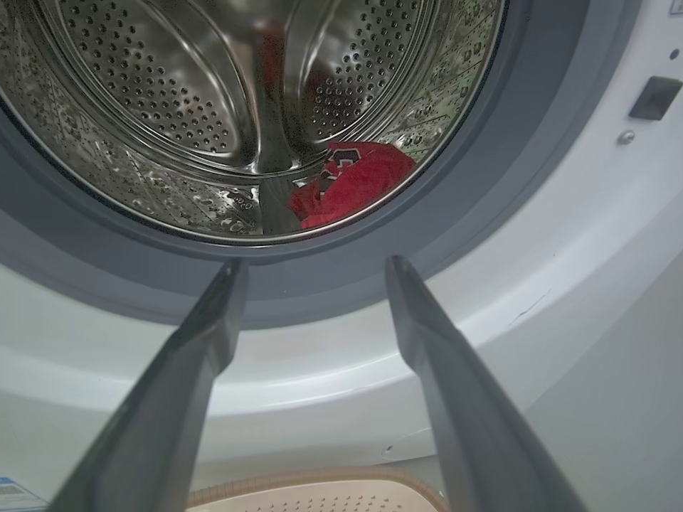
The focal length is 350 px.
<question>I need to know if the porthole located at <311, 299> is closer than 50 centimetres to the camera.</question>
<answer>Yes.</answer>
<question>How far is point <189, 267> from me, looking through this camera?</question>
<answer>24.5 centimetres.</answer>
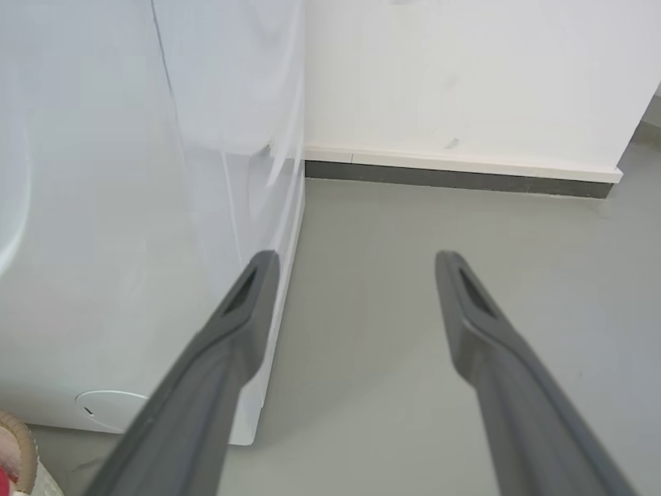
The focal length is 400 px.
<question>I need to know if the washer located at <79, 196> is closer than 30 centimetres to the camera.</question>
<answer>Yes.</answer>
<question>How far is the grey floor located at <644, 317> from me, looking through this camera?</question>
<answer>61.4 centimetres.</answer>
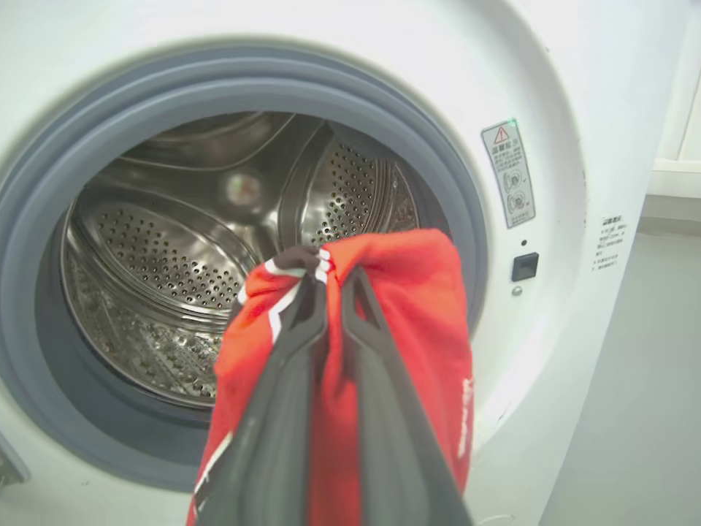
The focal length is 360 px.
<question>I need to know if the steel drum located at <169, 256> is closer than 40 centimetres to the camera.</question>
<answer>No.</answer>
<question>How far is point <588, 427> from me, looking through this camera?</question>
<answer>68.0 centimetres.</answer>
